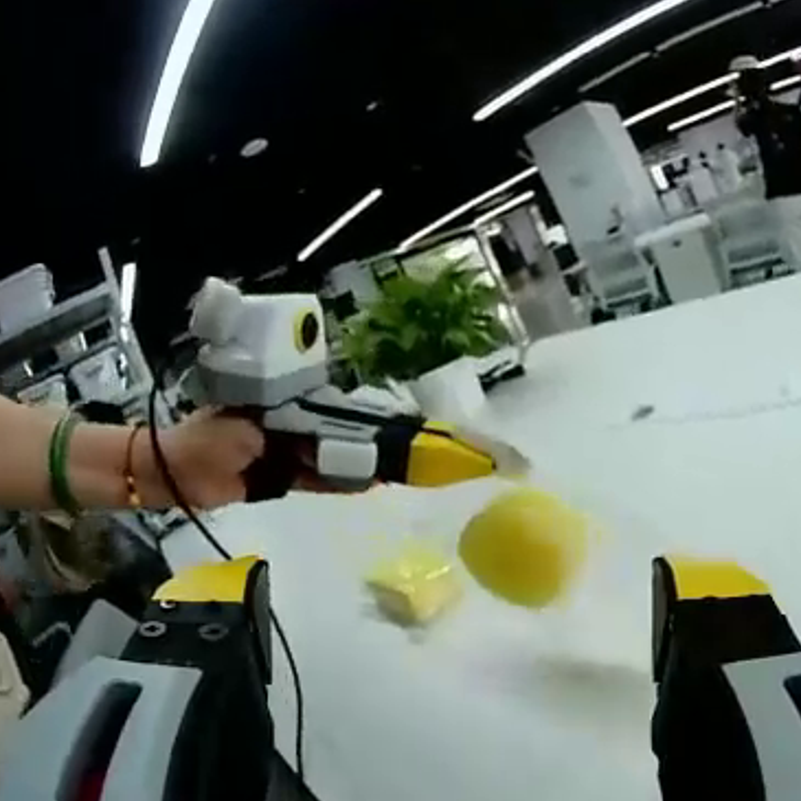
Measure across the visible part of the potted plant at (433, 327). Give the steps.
True size ≈ 26.4 cm
Endpoints: (404, 382), (465, 270)
Size in pixels = √((465 − 404)² + (382 − 270)²) = 128 px
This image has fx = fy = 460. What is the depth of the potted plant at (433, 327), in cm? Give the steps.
Depth = focal length × true size / size in pixels = 460 × 26.4 / 128 = 94.9 cm
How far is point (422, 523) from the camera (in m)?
0.607
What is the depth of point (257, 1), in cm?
170.9
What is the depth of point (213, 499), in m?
0.255
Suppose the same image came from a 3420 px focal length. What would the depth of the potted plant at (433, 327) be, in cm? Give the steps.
Depth = focal length × true size / size in pixels = 3420 × 26.4 / 128 = 705.4 cm
